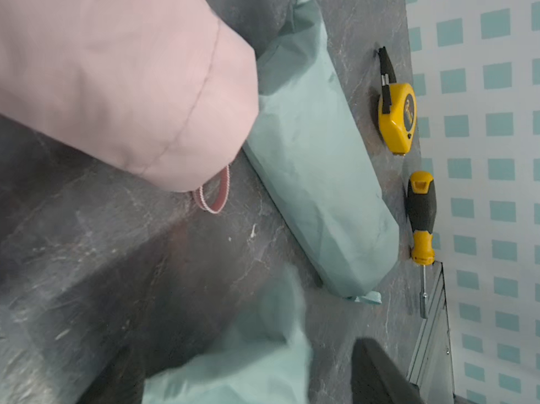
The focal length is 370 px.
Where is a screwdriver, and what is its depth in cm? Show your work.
Position in the image: (420, 199)
Endpoints: (421, 170), (421, 314)
Apparent span = 314 - 170 = 144 px
Physical span ≈ 18.1 cm
Distance from the camera = focal length × physical span / apparent span = 370 × 18.1 / 144 = 46.5 cm
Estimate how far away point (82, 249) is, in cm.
12.7
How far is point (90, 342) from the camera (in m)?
0.13
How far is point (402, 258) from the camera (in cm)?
43.3
